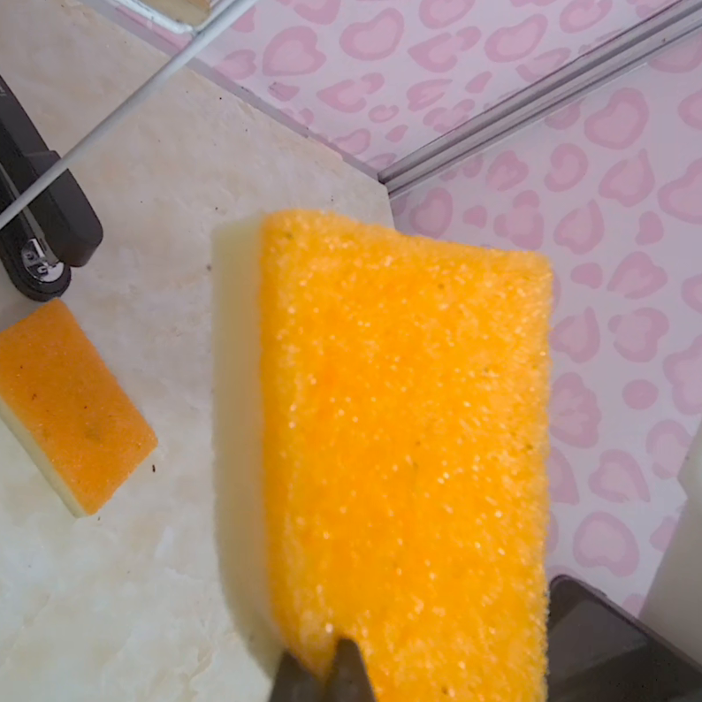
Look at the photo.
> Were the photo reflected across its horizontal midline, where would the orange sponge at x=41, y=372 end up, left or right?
left
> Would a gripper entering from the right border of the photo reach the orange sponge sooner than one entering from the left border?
no
